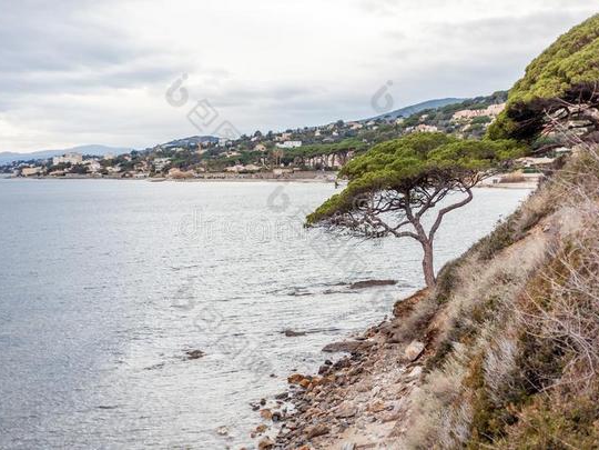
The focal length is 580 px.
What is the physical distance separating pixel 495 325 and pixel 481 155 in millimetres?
12430

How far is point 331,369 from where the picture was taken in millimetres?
17107

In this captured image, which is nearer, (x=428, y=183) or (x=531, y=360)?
(x=531, y=360)

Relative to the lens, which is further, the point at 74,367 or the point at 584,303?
the point at 74,367

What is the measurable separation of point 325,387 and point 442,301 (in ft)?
12.6

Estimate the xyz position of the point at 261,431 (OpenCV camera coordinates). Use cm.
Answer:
(-90, 487, 1368)

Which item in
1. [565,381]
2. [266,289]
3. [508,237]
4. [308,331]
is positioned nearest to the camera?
[565,381]

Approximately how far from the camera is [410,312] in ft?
57.3

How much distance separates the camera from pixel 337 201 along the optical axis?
20.4 meters

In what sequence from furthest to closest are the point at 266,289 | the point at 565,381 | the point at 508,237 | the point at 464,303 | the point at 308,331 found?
the point at 266,289 → the point at 308,331 → the point at 508,237 → the point at 464,303 → the point at 565,381

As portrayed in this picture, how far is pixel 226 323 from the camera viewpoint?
2576 cm

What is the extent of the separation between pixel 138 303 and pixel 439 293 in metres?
20.4

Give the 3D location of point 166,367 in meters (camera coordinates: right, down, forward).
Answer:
(-4.63, 4.96, 20.33)

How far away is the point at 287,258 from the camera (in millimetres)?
43504

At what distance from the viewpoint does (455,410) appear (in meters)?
6.65

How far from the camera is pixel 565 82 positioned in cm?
1543

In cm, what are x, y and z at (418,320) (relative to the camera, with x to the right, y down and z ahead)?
(330, 264, 1591)

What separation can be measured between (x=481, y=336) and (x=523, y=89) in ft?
43.5

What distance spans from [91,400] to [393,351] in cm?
930

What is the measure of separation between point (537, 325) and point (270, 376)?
13.1m

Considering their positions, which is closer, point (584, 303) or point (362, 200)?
point (584, 303)

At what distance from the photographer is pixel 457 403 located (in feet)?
22.4

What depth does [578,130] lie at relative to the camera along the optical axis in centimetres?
1780
